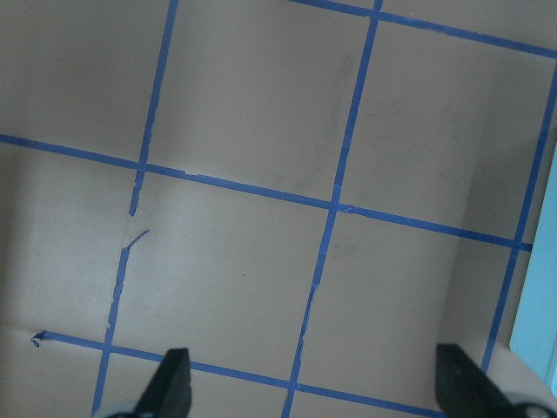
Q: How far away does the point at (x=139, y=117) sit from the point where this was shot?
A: 19.8 inches from the camera.
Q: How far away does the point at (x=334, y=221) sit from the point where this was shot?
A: 20.2 inches from the camera.
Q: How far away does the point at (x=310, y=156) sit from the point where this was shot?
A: 20.0 inches from the camera.
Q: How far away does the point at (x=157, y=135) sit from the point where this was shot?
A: 19.8 inches from the camera.
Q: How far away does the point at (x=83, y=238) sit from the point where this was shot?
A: 20.2 inches from the camera.
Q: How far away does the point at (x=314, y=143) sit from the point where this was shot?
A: 19.9 inches from the camera.
